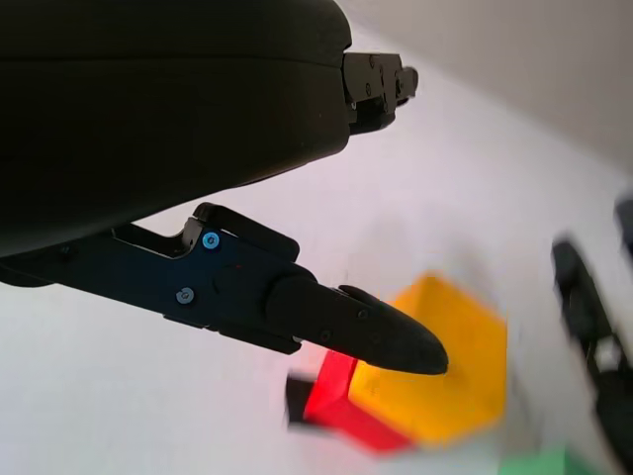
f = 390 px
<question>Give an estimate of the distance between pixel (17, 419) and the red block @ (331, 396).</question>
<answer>Somewhere around 12.6 centimetres.</answer>
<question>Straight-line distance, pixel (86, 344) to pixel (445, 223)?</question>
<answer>25.8 centimetres</answer>
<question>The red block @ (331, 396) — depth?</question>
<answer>17.5 centimetres or so.</answer>
